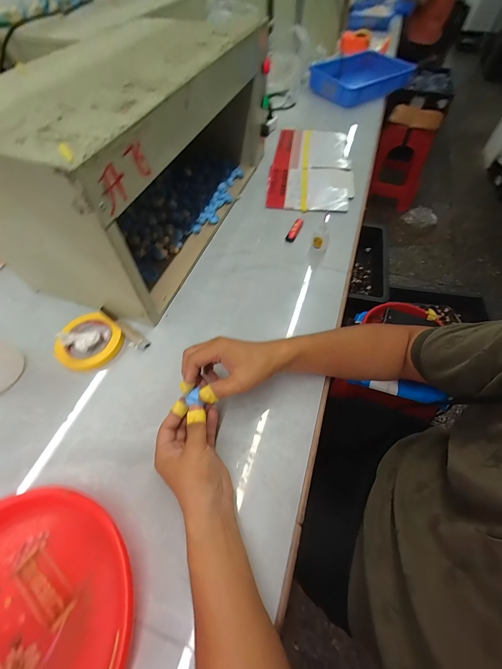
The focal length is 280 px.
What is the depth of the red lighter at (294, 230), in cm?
64.3
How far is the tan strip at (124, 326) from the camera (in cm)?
49.8
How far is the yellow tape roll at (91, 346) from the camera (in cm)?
48.3
